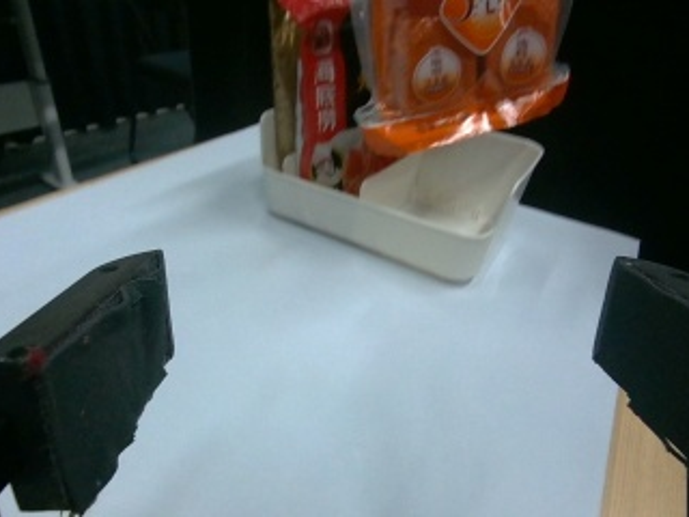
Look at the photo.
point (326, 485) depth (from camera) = 23.5 cm
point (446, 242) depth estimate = 36.4 cm
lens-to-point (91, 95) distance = 216.8 cm
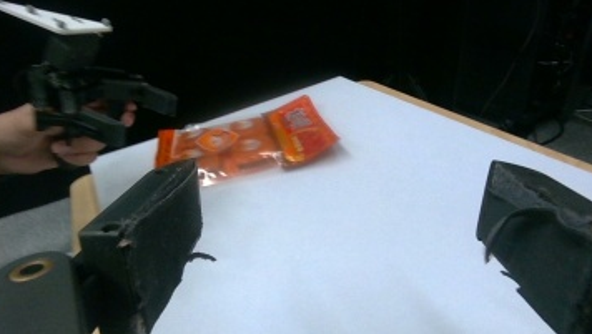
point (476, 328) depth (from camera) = 27.4 cm
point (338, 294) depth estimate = 31.6 cm
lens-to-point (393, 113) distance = 59.1 cm
